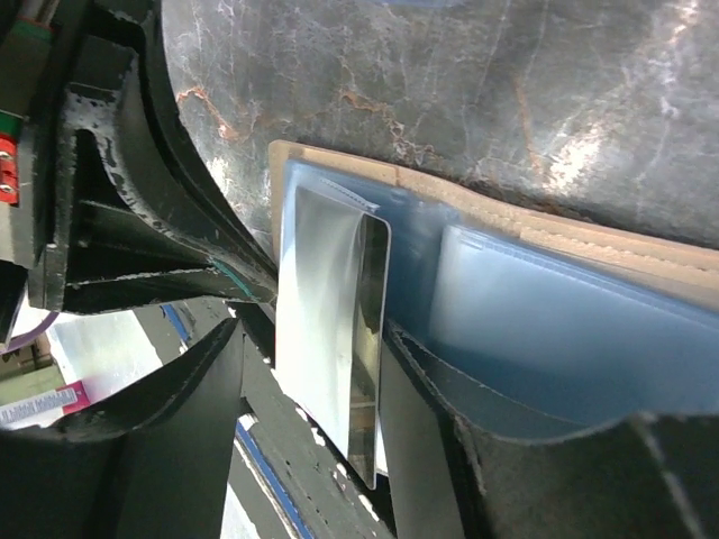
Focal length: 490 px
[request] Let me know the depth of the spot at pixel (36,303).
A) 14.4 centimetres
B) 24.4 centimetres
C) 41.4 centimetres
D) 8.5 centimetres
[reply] A)
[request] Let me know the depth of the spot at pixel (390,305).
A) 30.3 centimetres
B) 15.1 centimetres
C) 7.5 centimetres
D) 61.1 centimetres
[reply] B)
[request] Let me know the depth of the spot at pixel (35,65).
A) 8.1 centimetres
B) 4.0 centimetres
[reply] A)
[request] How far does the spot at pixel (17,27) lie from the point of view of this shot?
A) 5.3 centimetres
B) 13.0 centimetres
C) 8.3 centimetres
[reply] C)
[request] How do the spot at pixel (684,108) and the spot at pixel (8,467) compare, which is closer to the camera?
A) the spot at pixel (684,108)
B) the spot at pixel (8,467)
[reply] B)
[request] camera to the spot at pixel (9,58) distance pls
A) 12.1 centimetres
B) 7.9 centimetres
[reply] B)
